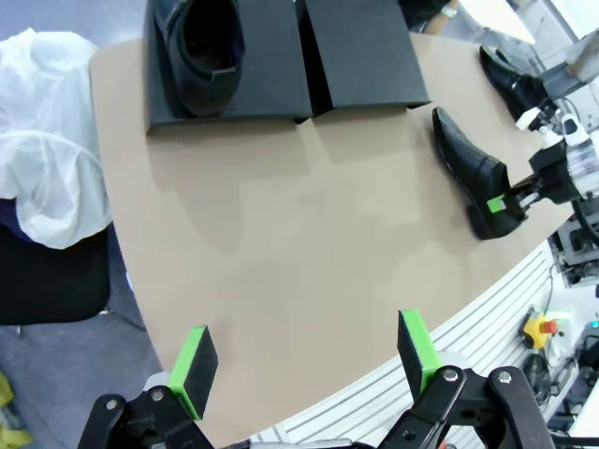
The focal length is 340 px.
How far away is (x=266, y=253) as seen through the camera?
441 millimetres

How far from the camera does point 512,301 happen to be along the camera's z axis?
31.22 inches

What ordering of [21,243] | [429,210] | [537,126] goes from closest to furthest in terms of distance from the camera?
1. [429,210]
2. [21,243]
3. [537,126]

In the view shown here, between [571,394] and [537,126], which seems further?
[571,394]

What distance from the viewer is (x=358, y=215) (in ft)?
1.666

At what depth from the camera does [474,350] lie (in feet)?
2.319

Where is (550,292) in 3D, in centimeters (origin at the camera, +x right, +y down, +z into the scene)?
(79.6, 19.8, 86.0)

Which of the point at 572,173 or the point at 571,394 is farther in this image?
the point at 571,394

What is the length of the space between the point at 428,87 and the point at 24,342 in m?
1.584

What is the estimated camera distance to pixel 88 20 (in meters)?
1.201

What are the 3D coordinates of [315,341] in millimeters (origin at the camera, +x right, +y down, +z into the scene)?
(21, 149, 436)

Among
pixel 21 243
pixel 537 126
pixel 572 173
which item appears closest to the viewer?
pixel 572 173

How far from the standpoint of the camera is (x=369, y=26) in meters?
0.495

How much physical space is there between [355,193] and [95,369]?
1.188 meters

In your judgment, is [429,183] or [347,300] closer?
[347,300]

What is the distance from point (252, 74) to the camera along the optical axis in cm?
40.9

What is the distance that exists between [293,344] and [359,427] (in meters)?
0.295

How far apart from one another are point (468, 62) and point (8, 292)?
1388mm

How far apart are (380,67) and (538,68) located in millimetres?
3884

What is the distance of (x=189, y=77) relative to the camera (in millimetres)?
307

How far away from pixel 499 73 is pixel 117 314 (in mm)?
1512

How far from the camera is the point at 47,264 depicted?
72.2cm

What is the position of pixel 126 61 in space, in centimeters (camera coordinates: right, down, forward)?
(-26.3, -25.6, 42.5)
